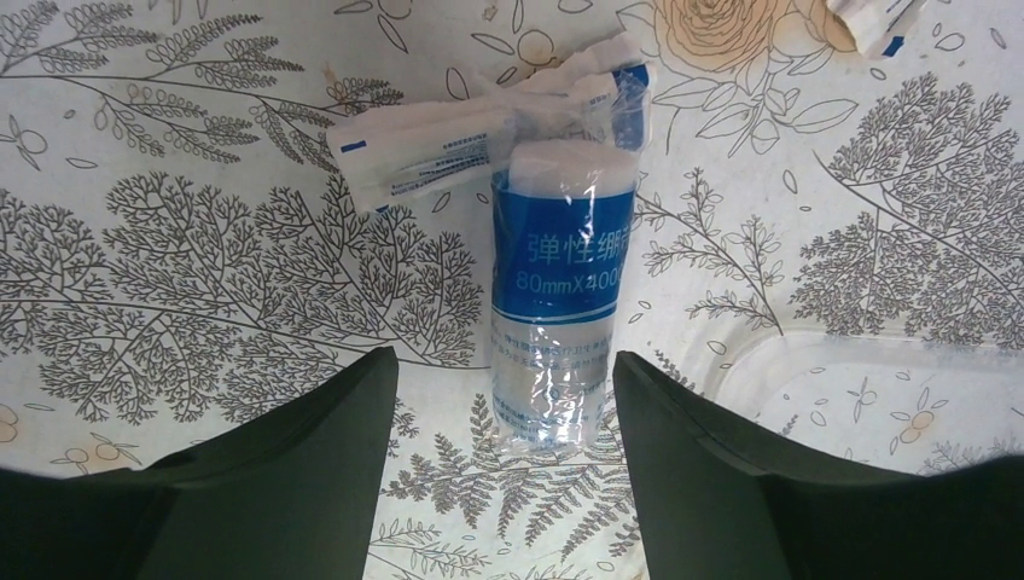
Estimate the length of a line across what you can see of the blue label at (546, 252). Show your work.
Actual span ≈ 3.2 cm
Edge pixels: (495, 245), (621, 263)
Span in the image = √((621 - 495)² + (263 - 245)²) = 127 px
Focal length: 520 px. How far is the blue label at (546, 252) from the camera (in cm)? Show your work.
Distance = focal length × actual span / span in the image = 520 × 3.2 / 127 = 13.1 cm
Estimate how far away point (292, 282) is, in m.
0.15
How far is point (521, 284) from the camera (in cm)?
12.9
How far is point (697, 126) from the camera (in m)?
0.15
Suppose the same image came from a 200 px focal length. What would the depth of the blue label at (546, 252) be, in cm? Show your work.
Distance = focal length × actual span / span in the image = 200 × 3.2 / 127 = 5.0 cm
